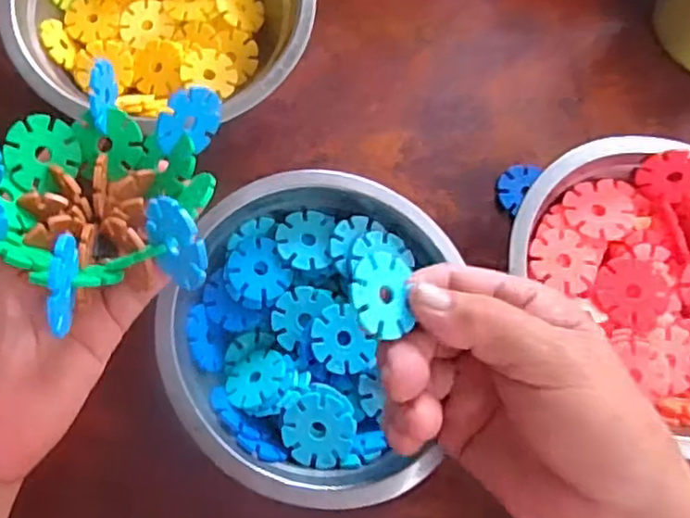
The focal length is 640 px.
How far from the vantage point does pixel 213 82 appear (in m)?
0.341

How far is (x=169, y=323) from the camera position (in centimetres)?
28.7

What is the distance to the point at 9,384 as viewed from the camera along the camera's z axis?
219 mm

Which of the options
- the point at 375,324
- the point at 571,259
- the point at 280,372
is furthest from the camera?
the point at 571,259

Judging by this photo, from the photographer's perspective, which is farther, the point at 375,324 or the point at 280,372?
the point at 280,372

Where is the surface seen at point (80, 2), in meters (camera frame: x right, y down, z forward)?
(-0.155, -0.151, 0.343)

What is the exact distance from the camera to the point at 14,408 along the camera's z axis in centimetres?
21.8

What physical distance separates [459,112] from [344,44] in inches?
3.08

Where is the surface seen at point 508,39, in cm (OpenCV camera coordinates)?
(9.6, -13.6, 41.0)

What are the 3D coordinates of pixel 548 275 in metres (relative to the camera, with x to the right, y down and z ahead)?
(0.094, 0.006, 0.341)

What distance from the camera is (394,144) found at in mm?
376

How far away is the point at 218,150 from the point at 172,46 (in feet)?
0.211

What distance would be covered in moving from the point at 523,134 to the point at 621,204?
6.7 cm

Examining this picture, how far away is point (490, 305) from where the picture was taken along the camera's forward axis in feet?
0.829

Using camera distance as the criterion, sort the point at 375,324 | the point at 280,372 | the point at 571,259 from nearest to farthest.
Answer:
the point at 375,324 → the point at 280,372 → the point at 571,259

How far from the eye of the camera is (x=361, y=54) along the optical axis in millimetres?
383

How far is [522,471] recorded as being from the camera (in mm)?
261

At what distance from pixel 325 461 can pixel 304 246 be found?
98 mm

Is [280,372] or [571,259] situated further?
[571,259]

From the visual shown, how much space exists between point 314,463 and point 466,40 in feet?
0.858

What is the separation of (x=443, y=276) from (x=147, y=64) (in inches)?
7.80

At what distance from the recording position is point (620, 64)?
16.31 inches
